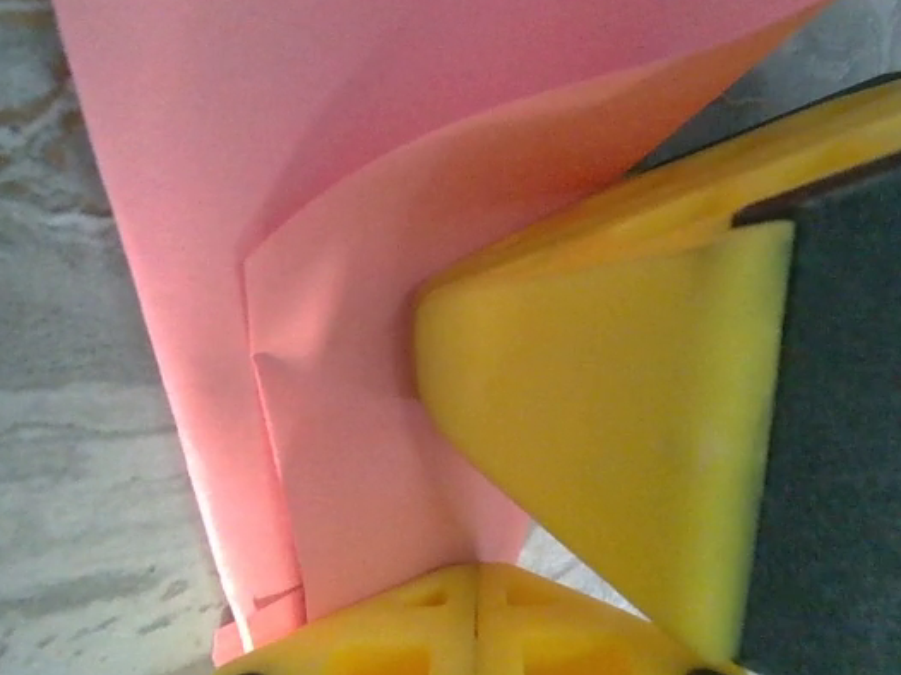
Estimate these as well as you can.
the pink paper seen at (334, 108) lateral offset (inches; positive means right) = -0.5
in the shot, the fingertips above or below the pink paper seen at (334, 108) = below
